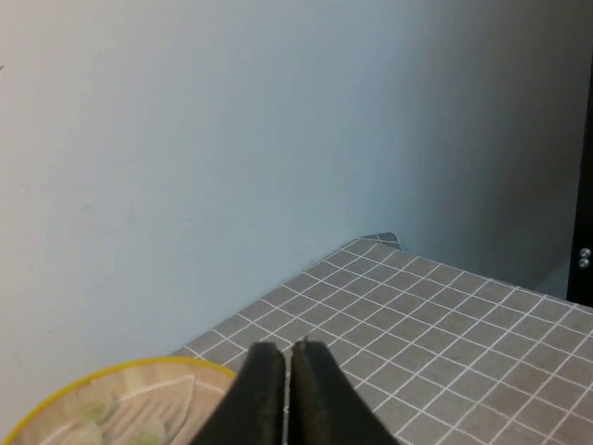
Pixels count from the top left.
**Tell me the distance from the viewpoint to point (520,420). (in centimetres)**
69.4 cm

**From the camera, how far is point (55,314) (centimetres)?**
70.6 cm

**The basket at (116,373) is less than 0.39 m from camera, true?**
no

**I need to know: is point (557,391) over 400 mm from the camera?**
yes

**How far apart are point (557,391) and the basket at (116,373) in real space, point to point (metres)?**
0.496 m

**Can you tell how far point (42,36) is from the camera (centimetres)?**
62.1 cm

